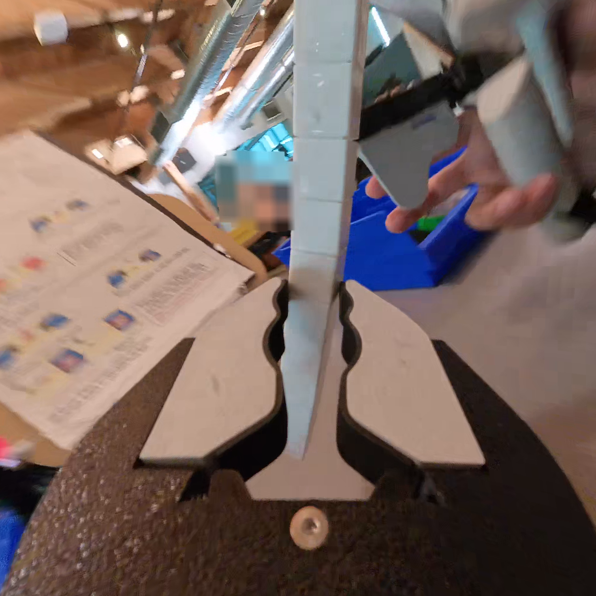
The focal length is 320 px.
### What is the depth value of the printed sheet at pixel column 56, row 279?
38.8 centimetres

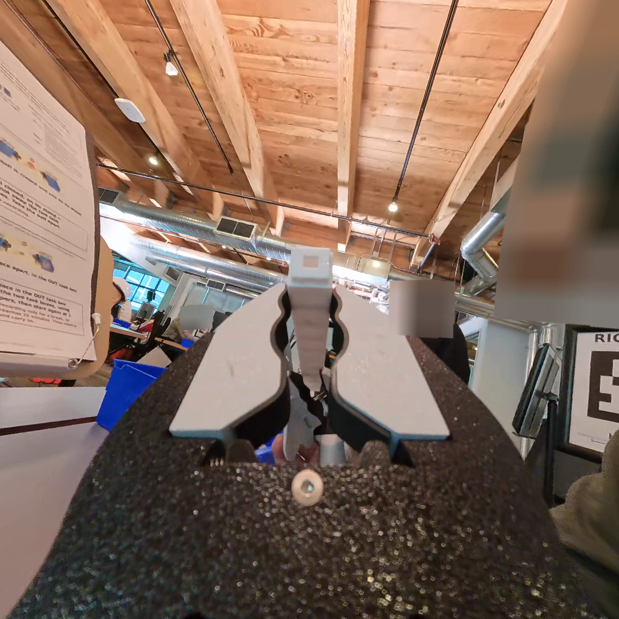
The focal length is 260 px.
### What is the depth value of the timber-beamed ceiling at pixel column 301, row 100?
265.6 centimetres

